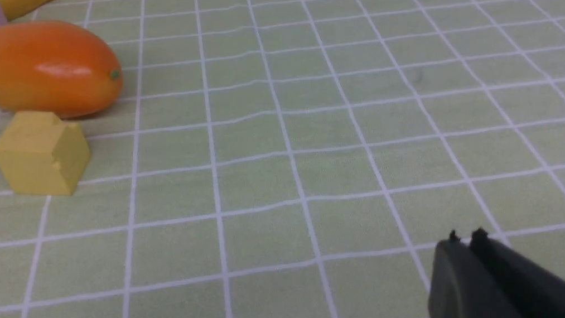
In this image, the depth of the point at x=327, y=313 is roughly 24 centimetres.
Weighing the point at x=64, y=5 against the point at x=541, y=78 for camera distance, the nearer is the point at x=541, y=78.
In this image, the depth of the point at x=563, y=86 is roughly 36 centimetres.
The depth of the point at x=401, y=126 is 33 centimetres.
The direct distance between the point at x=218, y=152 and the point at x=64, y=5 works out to 26 centimetres.
